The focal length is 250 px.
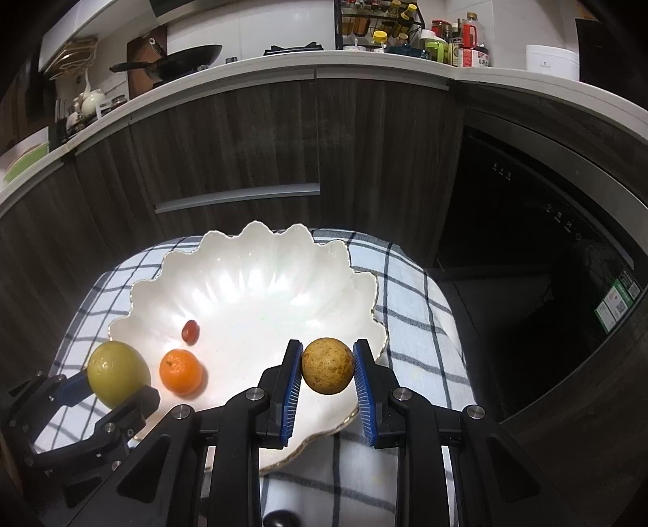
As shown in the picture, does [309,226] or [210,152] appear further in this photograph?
[309,226]

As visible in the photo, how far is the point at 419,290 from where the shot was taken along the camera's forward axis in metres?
0.302

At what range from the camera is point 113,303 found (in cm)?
29.7

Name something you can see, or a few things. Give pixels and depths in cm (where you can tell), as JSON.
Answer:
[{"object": "speckled yellow-brown fruit", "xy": [328, 365], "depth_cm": 10.4}, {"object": "appliance", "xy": [546, 262]}, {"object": "red fruit", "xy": [190, 331], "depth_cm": 24.7}, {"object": "mandarin", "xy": [180, 371], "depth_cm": 19.2}, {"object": "green fruit", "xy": [117, 375]}]

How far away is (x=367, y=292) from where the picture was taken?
0.742 ft

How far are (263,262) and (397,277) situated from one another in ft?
0.566

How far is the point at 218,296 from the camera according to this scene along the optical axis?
0.301 m

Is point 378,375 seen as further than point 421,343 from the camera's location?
No

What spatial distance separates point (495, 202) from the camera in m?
0.455

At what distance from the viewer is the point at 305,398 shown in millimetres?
205

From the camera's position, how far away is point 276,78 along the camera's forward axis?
46.9 centimetres

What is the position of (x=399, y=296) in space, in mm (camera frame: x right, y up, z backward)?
(88, -21, -292)

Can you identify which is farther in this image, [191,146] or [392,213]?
[392,213]

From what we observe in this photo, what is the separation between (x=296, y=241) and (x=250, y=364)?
5.97 inches

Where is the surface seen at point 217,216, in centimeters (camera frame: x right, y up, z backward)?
(-36.1, 20.6, -74.8)

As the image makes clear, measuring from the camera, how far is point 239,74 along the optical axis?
1.455 ft

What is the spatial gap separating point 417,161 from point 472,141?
184 millimetres

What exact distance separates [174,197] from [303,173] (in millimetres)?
440
